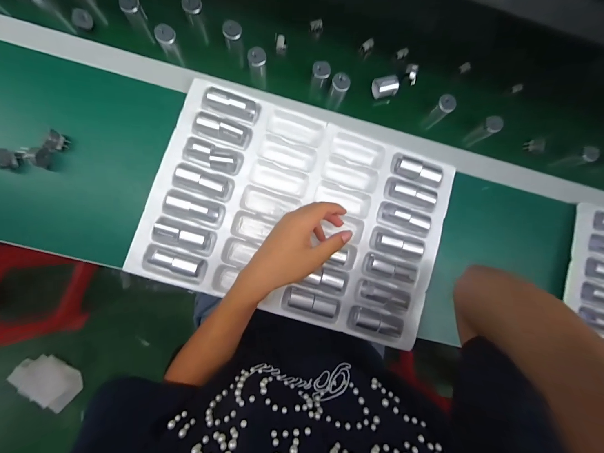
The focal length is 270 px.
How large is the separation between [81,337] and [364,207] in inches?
46.16

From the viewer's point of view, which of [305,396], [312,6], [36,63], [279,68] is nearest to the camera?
[305,396]

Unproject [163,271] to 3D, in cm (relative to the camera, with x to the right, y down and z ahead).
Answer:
(-20.7, 6.7, 40.3)

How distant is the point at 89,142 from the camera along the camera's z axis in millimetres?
537

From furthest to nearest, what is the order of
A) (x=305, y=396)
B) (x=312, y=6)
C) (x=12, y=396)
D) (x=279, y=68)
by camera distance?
(x=12, y=396), (x=279, y=68), (x=312, y=6), (x=305, y=396)

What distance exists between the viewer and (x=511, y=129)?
1.675ft

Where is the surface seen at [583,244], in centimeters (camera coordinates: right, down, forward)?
(49.7, 3.1, 47.5)

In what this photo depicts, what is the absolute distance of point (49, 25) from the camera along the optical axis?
44.3 centimetres

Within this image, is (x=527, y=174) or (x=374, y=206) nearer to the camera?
(x=374, y=206)

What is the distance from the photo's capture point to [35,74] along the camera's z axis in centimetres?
45.8

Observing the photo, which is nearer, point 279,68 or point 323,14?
point 323,14

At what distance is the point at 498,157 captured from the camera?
547 mm

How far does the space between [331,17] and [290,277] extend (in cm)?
60.9

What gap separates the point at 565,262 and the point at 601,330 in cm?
12.4

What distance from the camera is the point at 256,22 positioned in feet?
2.09

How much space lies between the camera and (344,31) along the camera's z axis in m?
0.61

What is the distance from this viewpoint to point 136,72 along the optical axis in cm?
56.4

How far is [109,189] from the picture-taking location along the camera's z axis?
0.59m

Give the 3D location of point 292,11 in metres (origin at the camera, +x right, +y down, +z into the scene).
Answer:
(-0.023, -0.497, 0.621)

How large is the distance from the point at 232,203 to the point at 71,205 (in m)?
0.39

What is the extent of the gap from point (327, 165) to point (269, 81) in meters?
0.40

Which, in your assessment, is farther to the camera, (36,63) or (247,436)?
(36,63)

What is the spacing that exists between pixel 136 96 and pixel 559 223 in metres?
0.87
